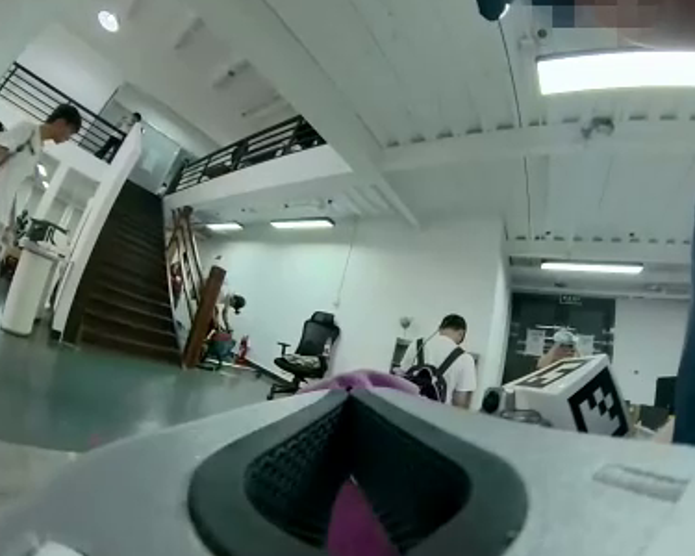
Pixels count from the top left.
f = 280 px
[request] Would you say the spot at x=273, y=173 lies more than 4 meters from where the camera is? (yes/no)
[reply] No.
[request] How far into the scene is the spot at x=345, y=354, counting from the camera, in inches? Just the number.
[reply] 136.4
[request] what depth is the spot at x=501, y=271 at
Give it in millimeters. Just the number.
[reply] 2995
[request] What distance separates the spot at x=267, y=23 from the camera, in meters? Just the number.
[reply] 1.305
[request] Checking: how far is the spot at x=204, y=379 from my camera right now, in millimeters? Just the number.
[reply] 2982
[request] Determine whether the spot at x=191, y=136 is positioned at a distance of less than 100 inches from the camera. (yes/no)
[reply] No.
